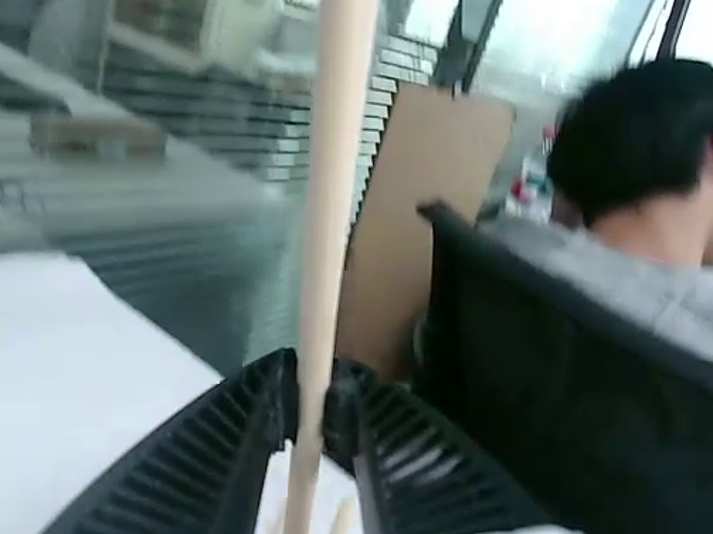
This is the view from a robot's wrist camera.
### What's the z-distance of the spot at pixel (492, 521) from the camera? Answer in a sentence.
The z-distance from the camera to the spot at pixel (492, 521) is 85 mm.

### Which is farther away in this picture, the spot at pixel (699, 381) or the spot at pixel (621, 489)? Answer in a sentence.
Looking at the spot at pixel (699, 381) and the spot at pixel (621, 489), the one further back is the spot at pixel (621, 489).

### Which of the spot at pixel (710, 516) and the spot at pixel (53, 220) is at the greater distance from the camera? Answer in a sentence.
Between the spot at pixel (710, 516) and the spot at pixel (53, 220), the one lying at greater depth is the spot at pixel (53, 220).

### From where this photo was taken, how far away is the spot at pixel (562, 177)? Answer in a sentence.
The distance between the lens and the spot at pixel (562, 177) is 677 mm.

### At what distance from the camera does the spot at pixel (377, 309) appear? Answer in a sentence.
Along the camera's viewing axis, the spot at pixel (377, 309) is 1171 mm out.

